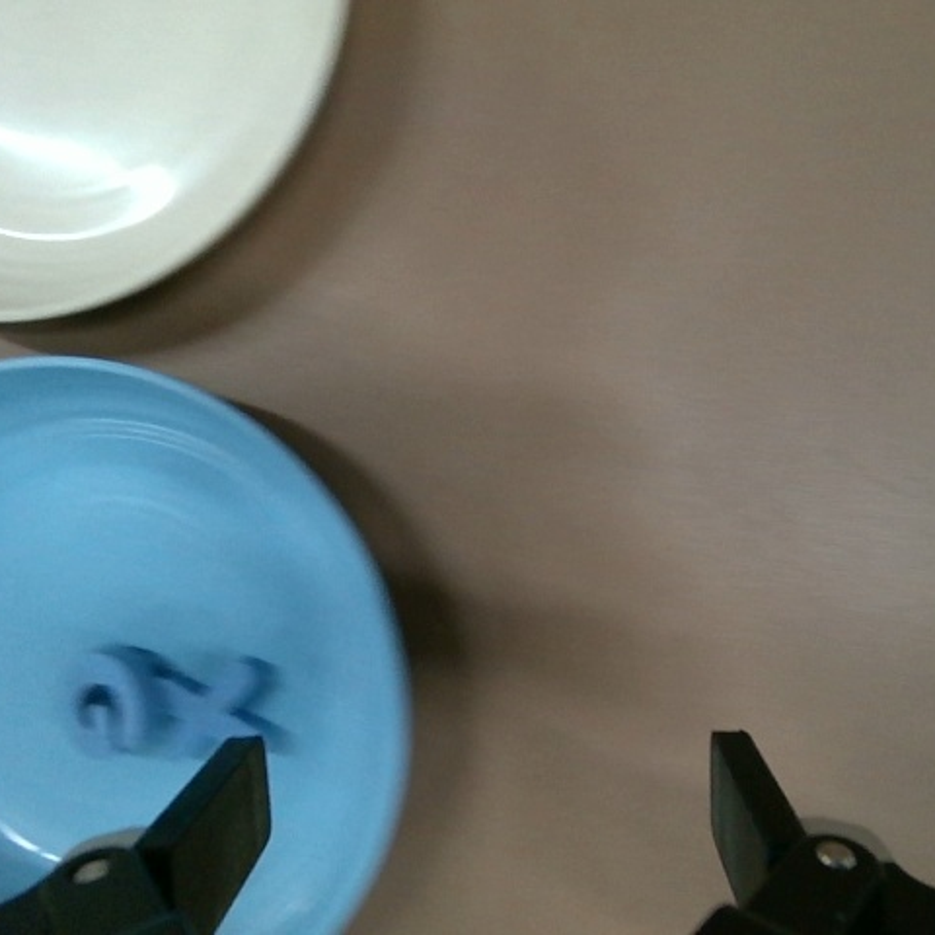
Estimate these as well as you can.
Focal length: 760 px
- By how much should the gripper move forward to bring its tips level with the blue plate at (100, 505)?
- 7.0 cm
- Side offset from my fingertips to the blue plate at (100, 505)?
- 12.2 cm left
